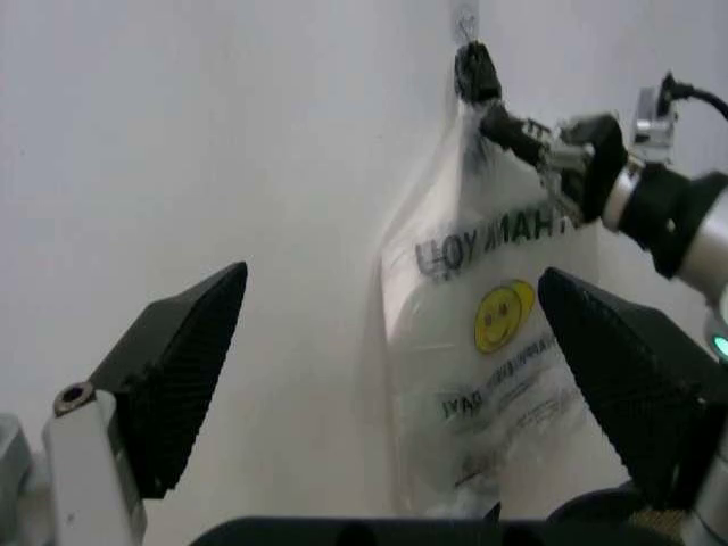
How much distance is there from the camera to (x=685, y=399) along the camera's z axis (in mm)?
74

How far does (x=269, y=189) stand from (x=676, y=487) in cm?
38.4

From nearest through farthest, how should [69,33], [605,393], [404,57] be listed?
[605,393] → [69,33] → [404,57]

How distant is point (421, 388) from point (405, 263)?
11.0 centimetres

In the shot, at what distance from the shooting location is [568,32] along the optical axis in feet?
1.646

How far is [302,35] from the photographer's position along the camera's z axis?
39.9cm

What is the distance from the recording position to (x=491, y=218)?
479 mm

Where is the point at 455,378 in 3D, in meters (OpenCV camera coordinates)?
(0.114, 0.090, 0.441)

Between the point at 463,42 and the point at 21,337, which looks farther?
the point at 463,42

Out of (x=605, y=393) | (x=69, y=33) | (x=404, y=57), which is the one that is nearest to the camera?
(x=605, y=393)

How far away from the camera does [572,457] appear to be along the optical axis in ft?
1.986

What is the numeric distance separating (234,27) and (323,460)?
385 mm

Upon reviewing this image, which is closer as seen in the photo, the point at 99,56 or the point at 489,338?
the point at 99,56

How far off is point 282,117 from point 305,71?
1.82 inches

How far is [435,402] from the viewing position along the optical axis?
43.4 centimetres

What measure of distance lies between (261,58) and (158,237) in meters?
0.176

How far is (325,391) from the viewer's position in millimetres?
456

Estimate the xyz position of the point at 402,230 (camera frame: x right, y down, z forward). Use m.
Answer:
(0.050, -0.042, 0.443)

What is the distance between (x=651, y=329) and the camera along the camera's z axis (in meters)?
0.089

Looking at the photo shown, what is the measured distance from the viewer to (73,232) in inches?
14.08

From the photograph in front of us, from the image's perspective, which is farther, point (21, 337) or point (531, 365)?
point (531, 365)

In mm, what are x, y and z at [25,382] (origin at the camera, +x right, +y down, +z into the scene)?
(-327, 77, 360)
